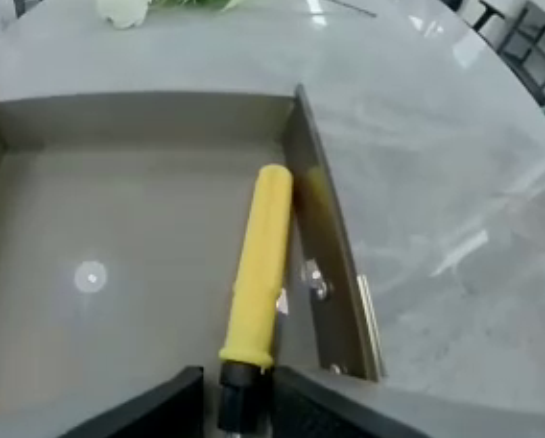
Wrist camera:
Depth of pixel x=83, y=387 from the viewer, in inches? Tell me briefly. Looks like 3.6 in.
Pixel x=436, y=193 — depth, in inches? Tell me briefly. Estimated at 7.2 in.
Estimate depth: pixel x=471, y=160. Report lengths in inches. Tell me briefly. Roughly 8.4 in from the viewpoint.
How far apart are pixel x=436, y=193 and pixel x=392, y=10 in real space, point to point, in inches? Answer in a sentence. That's roughly 14.2 in.
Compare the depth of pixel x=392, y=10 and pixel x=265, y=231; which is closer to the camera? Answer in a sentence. Pixel x=265, y=231 is in front.
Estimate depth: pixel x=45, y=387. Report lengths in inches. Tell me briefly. Approximately 3.4 in.
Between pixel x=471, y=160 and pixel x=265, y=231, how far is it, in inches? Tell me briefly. About 7.5 in apart.
